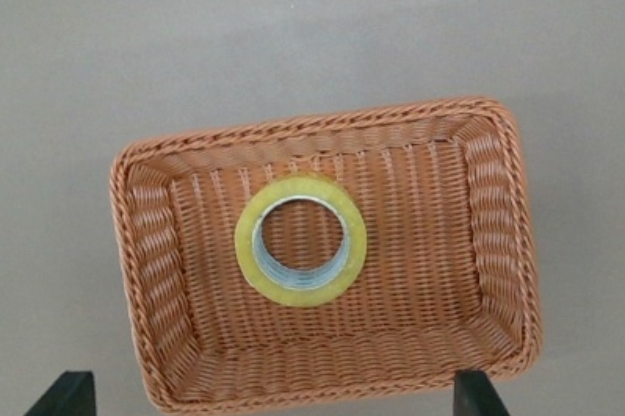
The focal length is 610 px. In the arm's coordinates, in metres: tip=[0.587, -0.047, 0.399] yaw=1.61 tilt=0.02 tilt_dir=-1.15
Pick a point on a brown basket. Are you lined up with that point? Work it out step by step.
Brown basket: pixel (444, 301)
Where the gripper would land: (310, 188)
Offset right in the image ≈ 0.121 m
Offset up in the image ≈ -0.118 m
Image right, in the arm's axes = (cos(yaw), sin(yaw)) = (cos(1.61), sin(1.61)) = (-0.039, 0.999)
Image up, in the arm's axes = (-sin(yaw), cos(yaw)) = (-0.999, -0.039)
Move = offset right * image right + offset up * image up = 0.121 * (-0.039, 0.999) + (-0.118) * (-0.999, -0.039) = (0.113, 0.125) m
New position = tip + move = (0.587, -0.047) + (0.113, 0.125) = (0.700, 0.078) m
Distance to move = sqrt(0.113^2 + 0.125^2) = 0.169 m
Lined up (within 0.02 m)? 0.169 >= 0.02, so no
